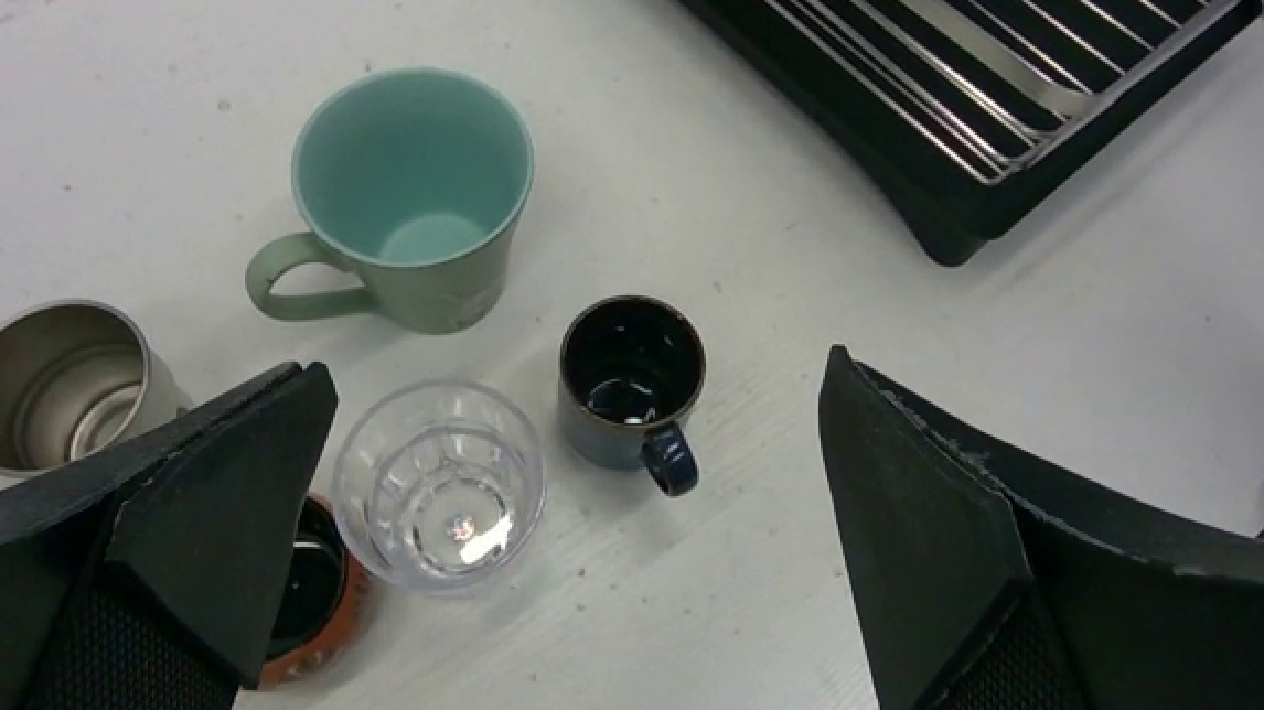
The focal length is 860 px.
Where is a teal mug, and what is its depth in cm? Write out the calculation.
Location: (413, 164)
Endpoints: (366, 309), (433, 69)
Apparent size = √((433 - 366)² + (309 - 69)²) = 249 px
True size ≈ 12.3 cm
Depth = focal length · true size / apparent size = 860 · 12.3 / 249 = 42.5 cm
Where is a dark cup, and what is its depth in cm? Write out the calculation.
Location: (629, 358)
Endpoints: (626, 468), (637, 298)
Apparent size = √((637 - 626)² + (468 - 298)²) = 170 px
True size ≈ 8.0 cm
Depth = focal length · true size / apparent size = 860 · 8.0 / 170 = 40.5 cm
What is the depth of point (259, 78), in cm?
52.8
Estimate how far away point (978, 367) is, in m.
0.466
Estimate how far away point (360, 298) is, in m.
0.427
